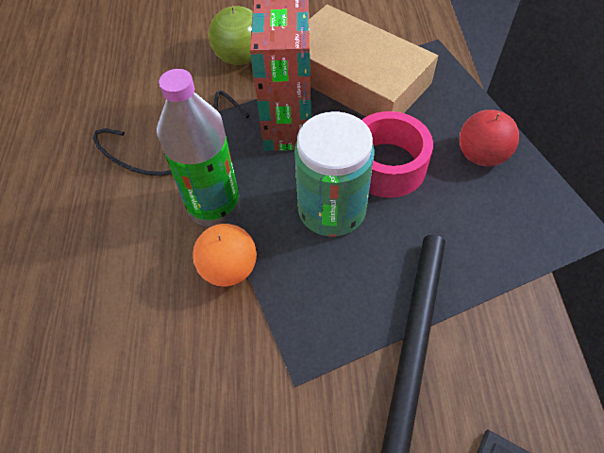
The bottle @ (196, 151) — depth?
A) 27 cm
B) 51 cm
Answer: B
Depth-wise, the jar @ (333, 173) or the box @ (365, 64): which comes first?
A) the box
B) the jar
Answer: B
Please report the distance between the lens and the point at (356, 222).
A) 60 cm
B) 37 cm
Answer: A
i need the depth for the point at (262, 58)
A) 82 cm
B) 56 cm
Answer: B
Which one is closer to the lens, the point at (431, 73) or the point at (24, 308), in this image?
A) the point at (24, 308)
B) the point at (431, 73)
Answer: A
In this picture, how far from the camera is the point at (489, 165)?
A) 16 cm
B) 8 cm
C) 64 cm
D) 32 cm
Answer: C
